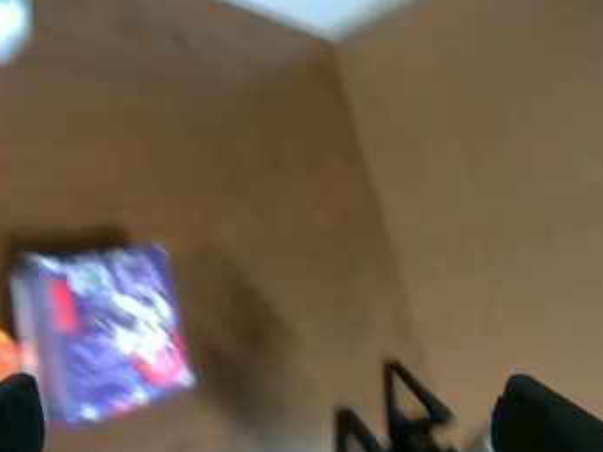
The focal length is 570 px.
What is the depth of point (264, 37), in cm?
90.1
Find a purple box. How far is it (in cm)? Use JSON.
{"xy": [97, 319], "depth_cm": 42.9}
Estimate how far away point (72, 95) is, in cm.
54.9
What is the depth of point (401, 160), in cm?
106.2
